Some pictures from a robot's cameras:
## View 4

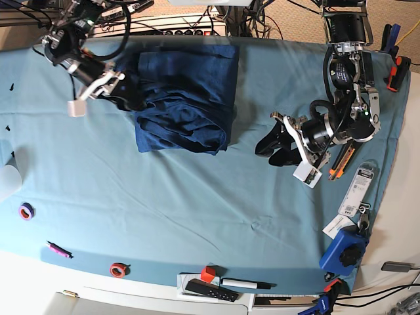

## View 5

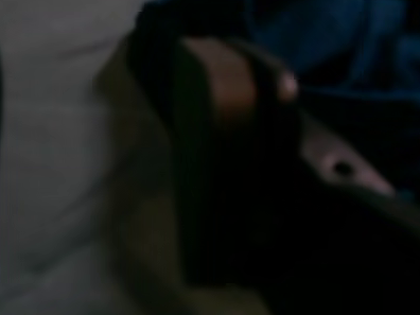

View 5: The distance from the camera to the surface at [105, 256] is 21 cm.
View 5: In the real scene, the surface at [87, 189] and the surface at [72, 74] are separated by 4 cm, point to point.
